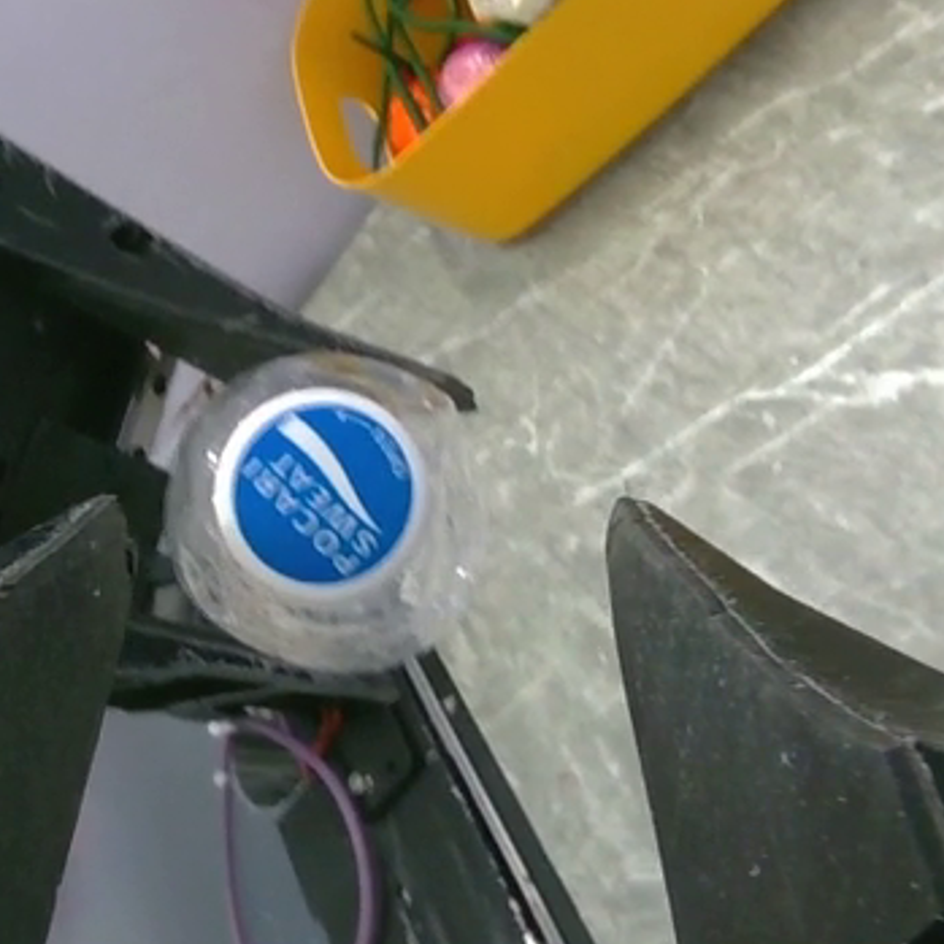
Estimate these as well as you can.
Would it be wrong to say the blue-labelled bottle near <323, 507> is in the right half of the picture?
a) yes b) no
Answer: a
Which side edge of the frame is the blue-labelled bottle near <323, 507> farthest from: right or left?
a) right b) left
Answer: a
